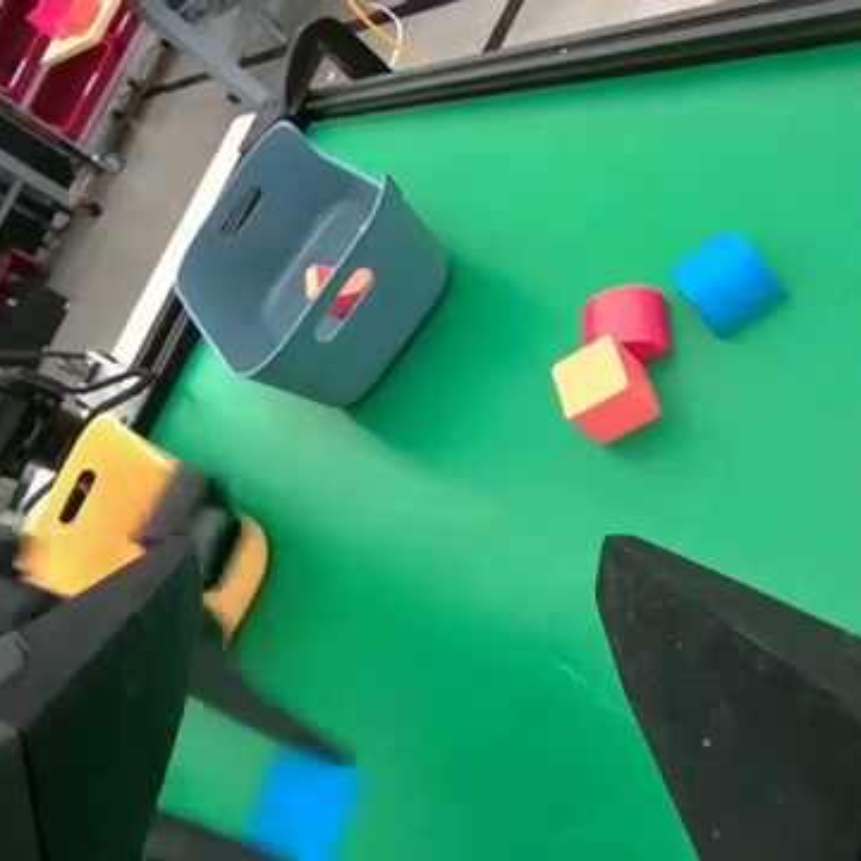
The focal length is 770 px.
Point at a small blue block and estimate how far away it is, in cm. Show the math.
Pixel: (725, 278)
Edges: (700, 247), (753, 317)
Size in the image = √((753 − 700)² + (317 − 247)²) = 88 px
Physical size ≈ 3.6 cm
Depth = focal length × physical size / size in the image = 770 × 3.6 / 88 = 31.5 cm
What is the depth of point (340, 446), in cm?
48.2
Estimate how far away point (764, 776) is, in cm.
7.1
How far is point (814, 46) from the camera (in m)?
0.34
